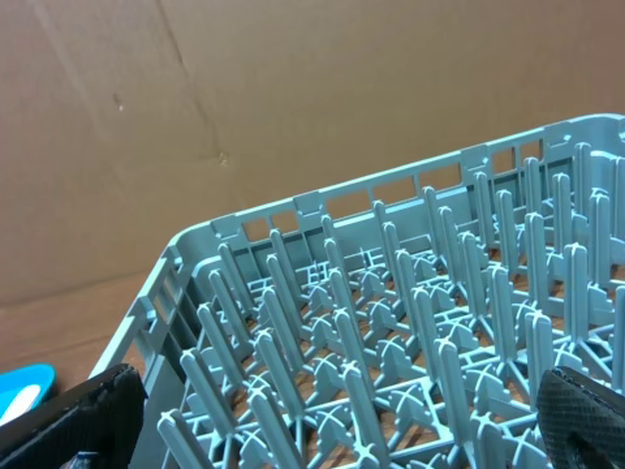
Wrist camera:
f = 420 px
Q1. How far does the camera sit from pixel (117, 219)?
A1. The depth is 0.639 m.

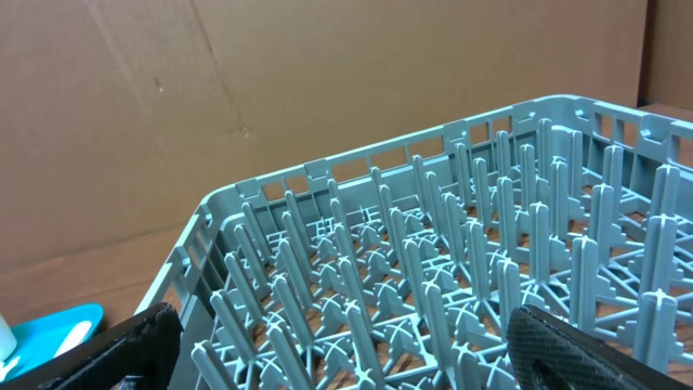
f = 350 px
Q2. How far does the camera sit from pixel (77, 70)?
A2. The depth is 0.534 m.

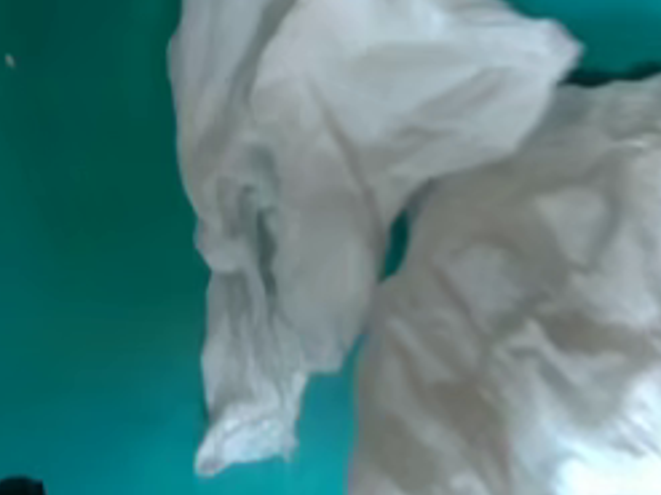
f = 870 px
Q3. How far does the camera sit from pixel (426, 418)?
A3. The depth is 0.140 m.

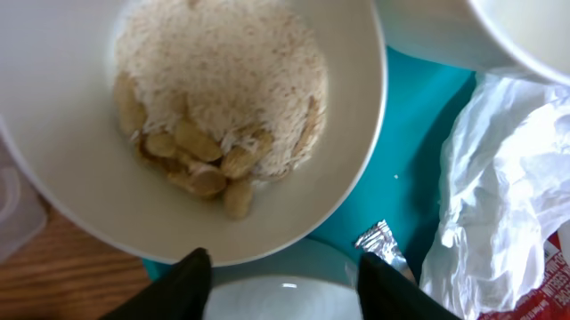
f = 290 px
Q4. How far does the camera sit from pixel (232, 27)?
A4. The depth is 0.114 m.

